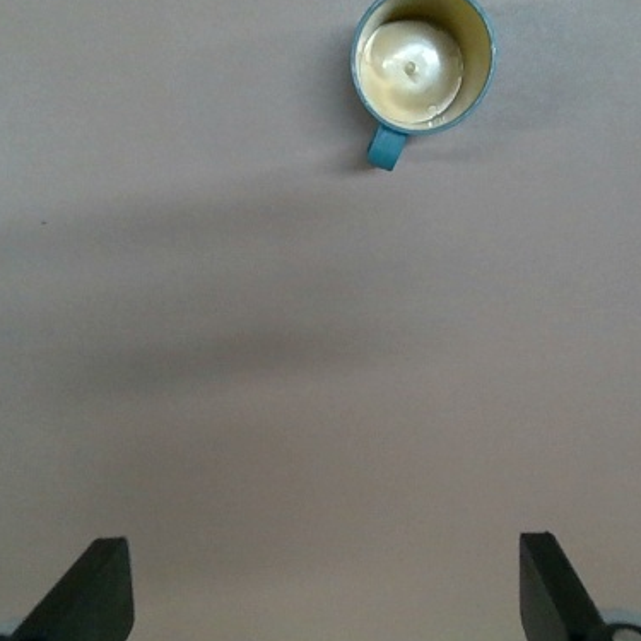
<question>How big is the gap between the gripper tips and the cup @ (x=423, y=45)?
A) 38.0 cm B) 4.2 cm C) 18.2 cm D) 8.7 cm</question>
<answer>A)</answer>
